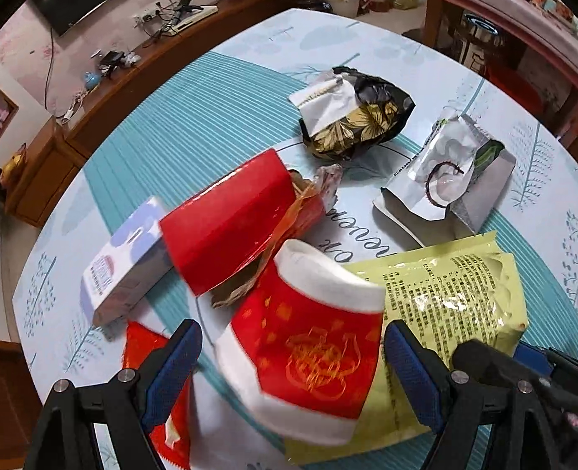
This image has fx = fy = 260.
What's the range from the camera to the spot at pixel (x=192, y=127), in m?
0.217 metres
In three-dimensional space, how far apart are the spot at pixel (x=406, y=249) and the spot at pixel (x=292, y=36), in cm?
29.2 centimetres
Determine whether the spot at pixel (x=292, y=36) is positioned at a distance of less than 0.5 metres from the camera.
yes
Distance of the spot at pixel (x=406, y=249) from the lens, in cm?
14.8 centimetres
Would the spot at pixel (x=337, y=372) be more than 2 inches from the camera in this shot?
yes
